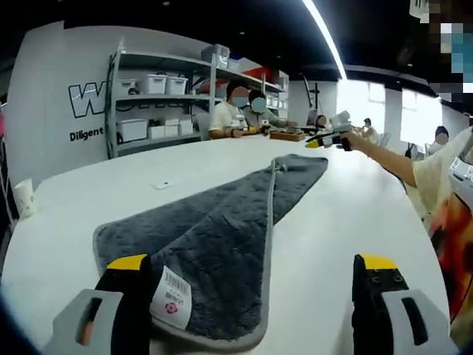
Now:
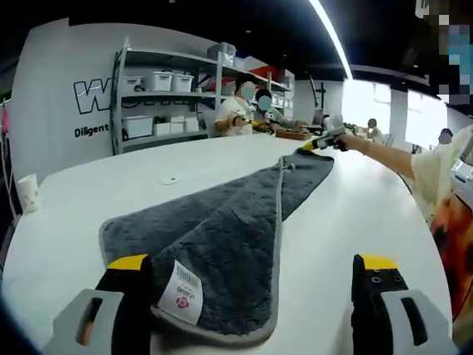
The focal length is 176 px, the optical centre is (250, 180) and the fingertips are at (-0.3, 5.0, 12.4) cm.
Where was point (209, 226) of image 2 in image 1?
[199, 231]
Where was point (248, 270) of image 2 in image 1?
[237, 275]
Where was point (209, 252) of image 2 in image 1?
[199, 257]
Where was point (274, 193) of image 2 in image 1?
[266, 196]
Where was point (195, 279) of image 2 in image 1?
[185, 284]
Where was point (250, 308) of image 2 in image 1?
[239, 314]
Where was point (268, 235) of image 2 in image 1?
[259, 239]
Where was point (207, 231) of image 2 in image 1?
[198, 236]
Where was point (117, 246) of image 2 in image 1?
[110, 252]
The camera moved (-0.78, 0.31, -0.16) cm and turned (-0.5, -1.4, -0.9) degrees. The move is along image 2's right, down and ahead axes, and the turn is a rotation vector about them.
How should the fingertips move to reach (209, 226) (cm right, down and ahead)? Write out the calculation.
Same point in image 1: (199, 231)
Lens distortion: small
With the camera's turn undone = (199, 231) rotated by (0.5, 1.4, 0.9) degrees = (203, 228)
Disparity in x = 203 − 209 = -6 px, too small to triangulate
Depth ≈ 20.6 cm
Right of the camera ≈ -5.0 cm
Down from the camera ≈ 5.6 cm
Offset = (right, down, depth) − fingertips = (-5.0, 5.6, 20.6) − (-0.3, 5.0, 12.4) = (-4.7, 0.6, 8.2) cm
Between the fingers? no
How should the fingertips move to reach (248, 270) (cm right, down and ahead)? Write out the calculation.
Same point in image 1: (237, 275)
Lens distortion: too large to triangulate
Depth ≈ 16.3 cm
Right of the camera ≈ -0.2 cm
Down from the camera ≈ 9.2 cm
Offset = (right, down, depth) − fingertips = (-0.2, 9.2, 16.3) − (-0.3, 5.0, 12.4) = (0.1, 4.2, 3.9) cm
Between the fingers? no
